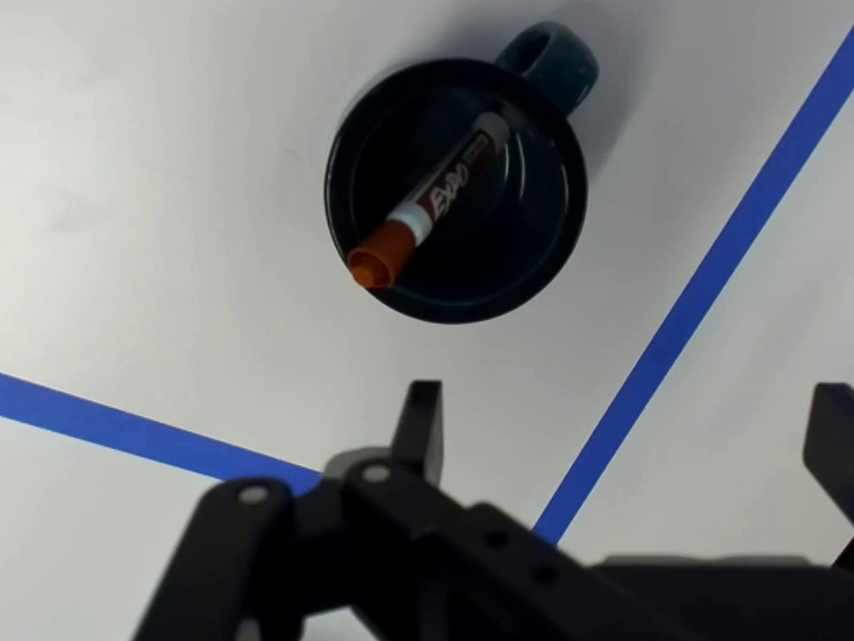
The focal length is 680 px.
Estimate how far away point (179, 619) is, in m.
0.083
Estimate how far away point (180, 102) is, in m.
0.305
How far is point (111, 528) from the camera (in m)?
0.380
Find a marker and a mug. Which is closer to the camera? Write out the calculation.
Marker: at (438, 195), depth ≈ 27.6 cm
Mug: at (489, 227), depth ≈ 34.1 cm
Depths: 27.6 < 34.1
Closer to the camera: marker
